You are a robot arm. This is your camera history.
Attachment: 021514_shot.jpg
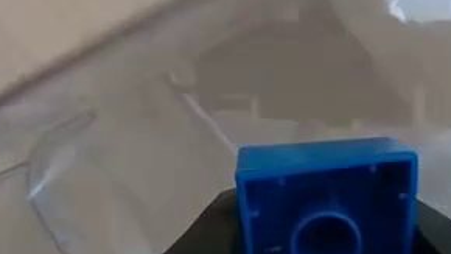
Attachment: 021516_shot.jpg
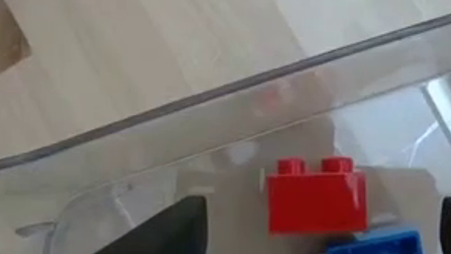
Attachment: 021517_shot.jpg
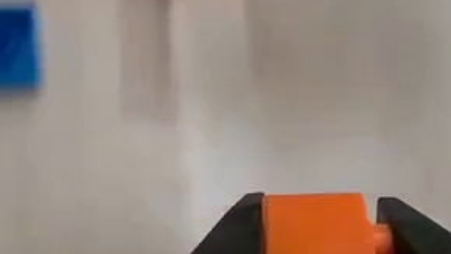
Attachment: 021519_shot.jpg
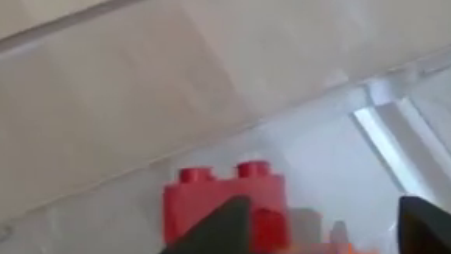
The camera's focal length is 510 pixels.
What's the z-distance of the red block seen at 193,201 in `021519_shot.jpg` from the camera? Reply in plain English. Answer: It's 5.3 in away.
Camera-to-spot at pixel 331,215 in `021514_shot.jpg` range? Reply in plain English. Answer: 3.6 in, roughly.
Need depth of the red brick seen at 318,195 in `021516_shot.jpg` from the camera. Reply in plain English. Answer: Around 6.5 in.
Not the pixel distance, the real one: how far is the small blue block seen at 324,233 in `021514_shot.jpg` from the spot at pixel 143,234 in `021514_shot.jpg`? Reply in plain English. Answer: I get 4.7 in.
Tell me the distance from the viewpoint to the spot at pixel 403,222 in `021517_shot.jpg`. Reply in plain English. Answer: 3.4 in.
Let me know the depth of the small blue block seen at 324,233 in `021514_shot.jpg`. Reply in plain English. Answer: The camera is 3.5 in from the small blue block seen at 324,233 in `021514_shot.jpg`.
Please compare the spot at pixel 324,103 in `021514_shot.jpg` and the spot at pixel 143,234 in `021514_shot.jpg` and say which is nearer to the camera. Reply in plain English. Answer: I'd say the spot at pixel 324,103 in `021514_shot.jpg`.
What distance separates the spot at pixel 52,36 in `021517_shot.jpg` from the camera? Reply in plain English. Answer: That's 9.9 in.
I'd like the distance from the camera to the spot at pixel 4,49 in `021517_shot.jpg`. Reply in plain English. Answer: About 8.8 in from the camera.
